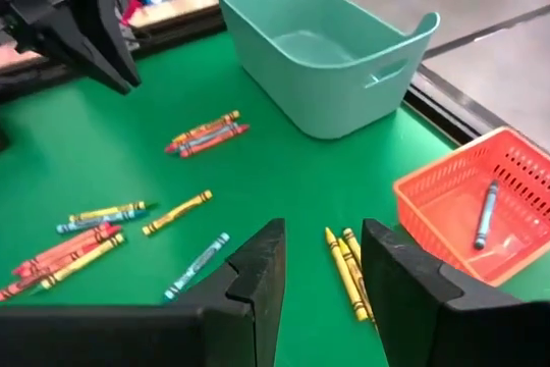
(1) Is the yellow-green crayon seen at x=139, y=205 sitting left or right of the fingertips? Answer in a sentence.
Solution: With the gripper as reference, the yellow-green crayon seen at x=139, y=205 sits to the left.
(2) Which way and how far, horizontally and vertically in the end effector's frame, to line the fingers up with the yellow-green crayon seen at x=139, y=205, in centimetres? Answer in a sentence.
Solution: The sideways and vertical offset from the gripper's axis to the yellow-green crayon seen at x=139, y=205 is 18.1 centimeters to the left and 9.4 centimeters down.
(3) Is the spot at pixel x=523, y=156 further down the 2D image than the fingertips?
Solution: No.
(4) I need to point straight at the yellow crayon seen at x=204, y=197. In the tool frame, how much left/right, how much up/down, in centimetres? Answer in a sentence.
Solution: To line the gripper up with the yellow crayon seen at x=204, y=197 in its own frame, it should move 11.3 centimeters to the left and 8.8 centimeters down.
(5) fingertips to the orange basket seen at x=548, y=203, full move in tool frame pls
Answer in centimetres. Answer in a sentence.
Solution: The hand-frame displacement from the fingertips to the orange basket seen at x=548, y=203 is 23.5 centimeters to the right, 7.7 centimeters down and 19.8 centimeters forward.
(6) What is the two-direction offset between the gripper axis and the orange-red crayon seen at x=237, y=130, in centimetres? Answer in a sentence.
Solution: The alignment correction needed for the orange-red crayon seen at x=237, y=130 in the tool frame is 8.7 centimeters to the left and 3.3 centimeters down.
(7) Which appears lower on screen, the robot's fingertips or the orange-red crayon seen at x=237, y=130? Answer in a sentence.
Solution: In the photo, the robot's fingertips appear lower than the orange-red crayon seen at x=237, y=130.
